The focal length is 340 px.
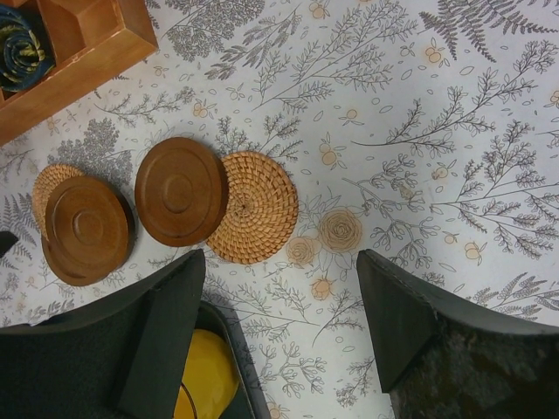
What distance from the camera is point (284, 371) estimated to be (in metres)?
0.33

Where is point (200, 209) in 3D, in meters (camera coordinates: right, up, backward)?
(-0.079, 0.003, -0.329)

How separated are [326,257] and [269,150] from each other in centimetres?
11.3

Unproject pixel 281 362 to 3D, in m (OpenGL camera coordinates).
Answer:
(-0.001, -0.143, -0.325)

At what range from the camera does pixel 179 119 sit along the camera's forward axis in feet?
1.16

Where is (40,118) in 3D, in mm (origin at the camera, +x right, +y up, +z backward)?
(-290, 114, -405)

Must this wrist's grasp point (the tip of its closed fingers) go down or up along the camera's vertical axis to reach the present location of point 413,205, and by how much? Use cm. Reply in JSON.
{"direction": "up", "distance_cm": 2.5}

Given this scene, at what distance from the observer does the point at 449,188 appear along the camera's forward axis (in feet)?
0.90

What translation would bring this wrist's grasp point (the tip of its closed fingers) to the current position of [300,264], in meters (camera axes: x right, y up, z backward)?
(0.017, -0.028, -0.167)

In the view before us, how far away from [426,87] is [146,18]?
28.7 centimetres

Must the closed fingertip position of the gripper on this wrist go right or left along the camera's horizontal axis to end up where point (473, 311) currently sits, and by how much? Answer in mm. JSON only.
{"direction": "right", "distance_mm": 45}

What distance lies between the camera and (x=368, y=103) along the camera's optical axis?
0.29 meters

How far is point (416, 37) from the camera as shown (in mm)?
279

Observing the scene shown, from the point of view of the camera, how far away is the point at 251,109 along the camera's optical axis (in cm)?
32.7

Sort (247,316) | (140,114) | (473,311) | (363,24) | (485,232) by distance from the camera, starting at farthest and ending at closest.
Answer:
(140,114) > (247,316) > (363,24) > (485,232) > (473,311)

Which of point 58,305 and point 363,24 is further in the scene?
point 58,305

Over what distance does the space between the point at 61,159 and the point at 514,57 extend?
46.9 centimetres

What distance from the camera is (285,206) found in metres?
0.31

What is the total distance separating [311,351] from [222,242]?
133mm

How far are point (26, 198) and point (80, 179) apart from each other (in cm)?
13.2

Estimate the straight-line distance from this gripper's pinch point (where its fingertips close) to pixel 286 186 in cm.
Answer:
16.9

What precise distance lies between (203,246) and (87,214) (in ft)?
0.44

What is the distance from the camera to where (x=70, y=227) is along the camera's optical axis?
38.1 centimetres

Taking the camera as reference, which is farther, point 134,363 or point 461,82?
point 461,82

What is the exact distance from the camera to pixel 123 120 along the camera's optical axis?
37.5 cm

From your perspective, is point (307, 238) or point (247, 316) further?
point (247, 316)

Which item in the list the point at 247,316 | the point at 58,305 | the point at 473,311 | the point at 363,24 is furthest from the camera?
the point at 58,305
